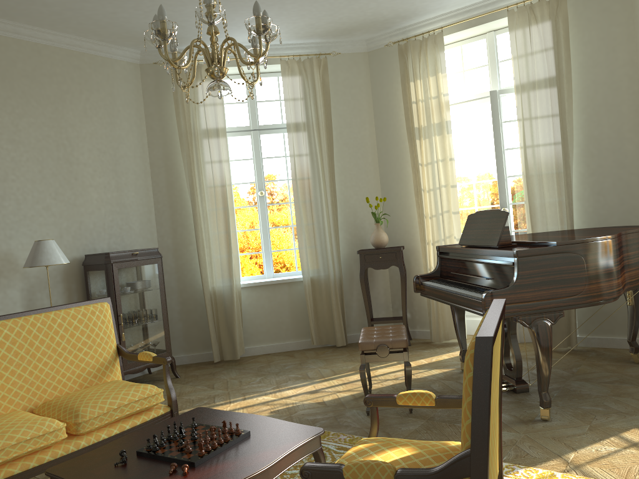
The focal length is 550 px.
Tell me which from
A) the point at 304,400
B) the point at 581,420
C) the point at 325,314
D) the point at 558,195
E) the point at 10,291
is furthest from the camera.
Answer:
the point at 325,314

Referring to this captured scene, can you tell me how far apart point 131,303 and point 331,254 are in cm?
229

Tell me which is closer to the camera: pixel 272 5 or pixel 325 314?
pixel 272 5

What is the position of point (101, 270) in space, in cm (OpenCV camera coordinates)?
(-211, 30, 535)

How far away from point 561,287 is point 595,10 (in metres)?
3.10

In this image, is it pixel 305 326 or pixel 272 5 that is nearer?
pixel 272 5

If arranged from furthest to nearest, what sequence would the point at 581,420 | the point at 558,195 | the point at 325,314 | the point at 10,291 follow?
the point at 325,314 → the point at 558,195 → the point at 10,291 → the point at 581,420

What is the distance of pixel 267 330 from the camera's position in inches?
258

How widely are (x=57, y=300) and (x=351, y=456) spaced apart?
14.1 ft

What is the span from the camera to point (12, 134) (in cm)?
516

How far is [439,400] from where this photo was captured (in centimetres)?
221

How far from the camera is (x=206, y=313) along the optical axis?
254 inches

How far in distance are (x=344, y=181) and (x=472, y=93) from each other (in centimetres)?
177

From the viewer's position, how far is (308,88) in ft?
21.1

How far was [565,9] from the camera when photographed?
521 cm

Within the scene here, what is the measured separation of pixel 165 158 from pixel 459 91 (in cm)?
349

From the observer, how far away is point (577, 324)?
5.77 m

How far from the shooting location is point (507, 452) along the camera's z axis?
128 inches

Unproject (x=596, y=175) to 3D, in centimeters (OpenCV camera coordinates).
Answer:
(266, -61, 531)

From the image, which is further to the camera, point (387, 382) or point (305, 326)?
point (305, 326)

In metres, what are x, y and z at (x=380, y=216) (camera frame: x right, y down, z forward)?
(0.74, -0.29, 6.74)

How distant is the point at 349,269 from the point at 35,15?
4156 mm

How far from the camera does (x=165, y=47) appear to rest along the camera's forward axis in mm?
2524
